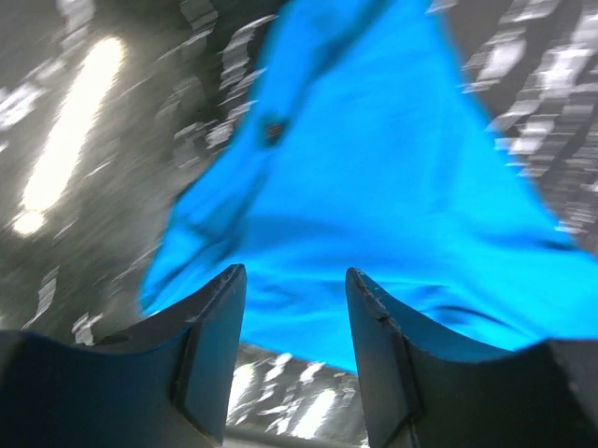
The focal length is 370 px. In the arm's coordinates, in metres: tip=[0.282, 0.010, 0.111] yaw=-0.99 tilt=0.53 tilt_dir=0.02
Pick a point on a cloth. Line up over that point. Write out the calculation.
Cloth: at (387, 181)
Going straight down, the gripper lands at: (251, 196)
Offset right in the image ≈ 0.098 m
Offset up in the image ≈ 0.003 m
Image right, in the arm's axes = (cos(yaw), sin(yaw)) = (cos(-0.99), sin(-0.99)) = (0.549, -0.836)
Image up, in the arm's axes = (-sin(yaw), cos(yaw)) = (0.836, 0.549)
Move = offset right × image right + offset up × image up = 0.098 × (0.549, -0.836) + 0.003 × (0.836, 0.549) = (0.056, -0.080) m
New position = tip + move = (0.282, 0.010) + (0.056, -0.080) = (0.338, -0.070) m
Distance to move = √(0.056² + (-0.080)²) = 0.098 m
Already lined up (within 0.02 m)? 0.098 ≥ 0.02, so no
